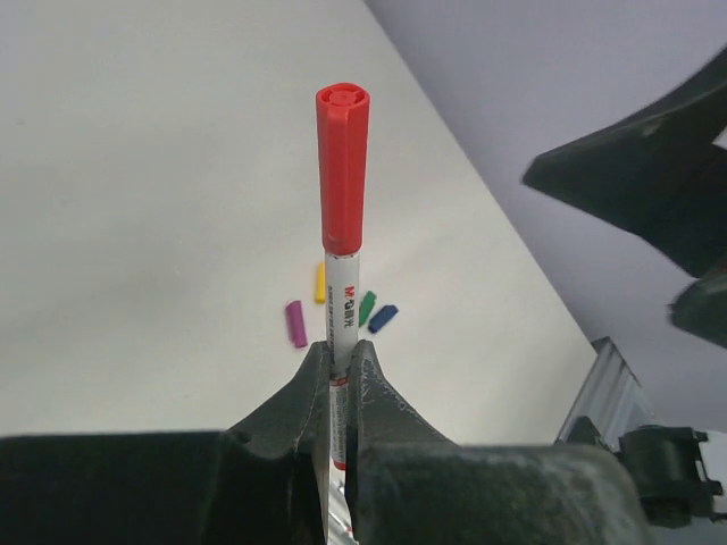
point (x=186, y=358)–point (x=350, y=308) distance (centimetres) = 24.4
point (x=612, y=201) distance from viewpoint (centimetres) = 19.4
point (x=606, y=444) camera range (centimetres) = 57.9
